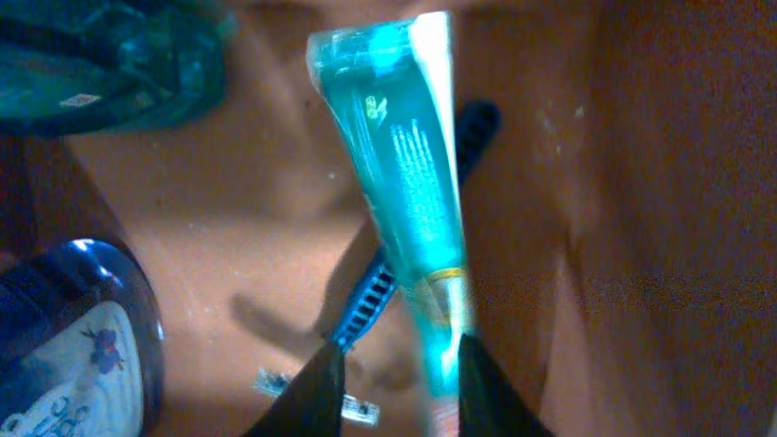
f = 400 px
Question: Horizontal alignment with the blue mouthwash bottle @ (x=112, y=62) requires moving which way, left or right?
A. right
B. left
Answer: B

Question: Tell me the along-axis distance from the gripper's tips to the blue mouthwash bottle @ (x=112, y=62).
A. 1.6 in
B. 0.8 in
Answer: B

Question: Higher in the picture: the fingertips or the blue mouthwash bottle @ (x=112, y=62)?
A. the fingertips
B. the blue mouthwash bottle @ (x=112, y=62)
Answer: B

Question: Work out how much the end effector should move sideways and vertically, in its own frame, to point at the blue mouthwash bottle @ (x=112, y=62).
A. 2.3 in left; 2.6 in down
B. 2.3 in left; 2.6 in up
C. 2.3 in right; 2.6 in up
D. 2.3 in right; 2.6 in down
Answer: B

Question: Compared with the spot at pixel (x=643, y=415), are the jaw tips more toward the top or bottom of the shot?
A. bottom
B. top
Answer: B

